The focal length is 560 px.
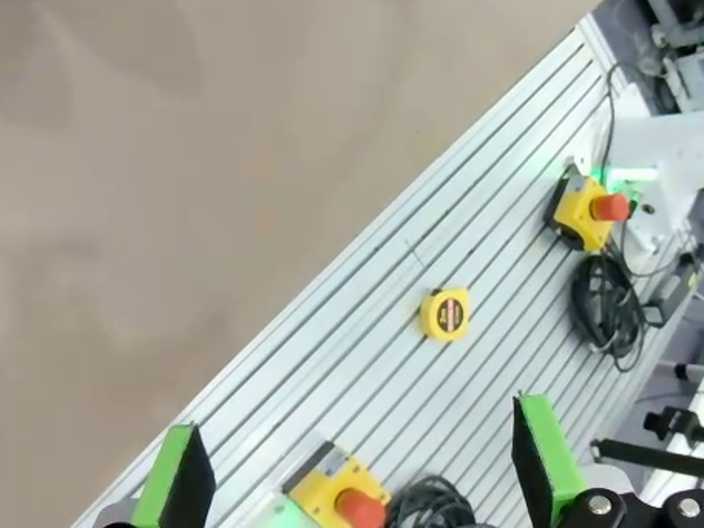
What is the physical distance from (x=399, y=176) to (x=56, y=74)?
0.914 ft

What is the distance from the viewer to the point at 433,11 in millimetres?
478

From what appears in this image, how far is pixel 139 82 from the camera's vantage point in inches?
14.03

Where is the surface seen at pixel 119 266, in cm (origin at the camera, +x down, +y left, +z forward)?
(0.2, 15.5, 35.4)

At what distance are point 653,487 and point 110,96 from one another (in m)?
0.869

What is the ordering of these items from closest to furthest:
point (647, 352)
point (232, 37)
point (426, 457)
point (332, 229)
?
point (232, 37), point (332, 229), point (426, 457), point (647, 352)

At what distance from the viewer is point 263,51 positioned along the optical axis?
0.401 m

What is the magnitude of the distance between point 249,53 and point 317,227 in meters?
0.143

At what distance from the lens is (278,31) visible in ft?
1.333

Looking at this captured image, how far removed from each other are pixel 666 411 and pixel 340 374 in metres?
0.629

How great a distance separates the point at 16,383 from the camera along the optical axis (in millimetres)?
318

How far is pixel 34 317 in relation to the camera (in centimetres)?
32.6

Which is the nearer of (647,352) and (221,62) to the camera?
(221,62)

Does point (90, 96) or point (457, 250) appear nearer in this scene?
point (90, 96)

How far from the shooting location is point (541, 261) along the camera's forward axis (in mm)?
740

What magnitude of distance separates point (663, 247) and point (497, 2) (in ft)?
1.915

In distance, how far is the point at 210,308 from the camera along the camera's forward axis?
1.267 feet

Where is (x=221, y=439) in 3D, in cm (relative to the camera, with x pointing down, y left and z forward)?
(17.5, 13.0, 53.2)

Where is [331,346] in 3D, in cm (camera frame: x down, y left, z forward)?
(8.7, 2.2, 58.9)

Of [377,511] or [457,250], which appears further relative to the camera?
[457,250]

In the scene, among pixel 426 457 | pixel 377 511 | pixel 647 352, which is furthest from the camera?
pixel 647 352

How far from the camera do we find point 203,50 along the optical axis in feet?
1.239

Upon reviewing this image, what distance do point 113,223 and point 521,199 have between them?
534 millimetres
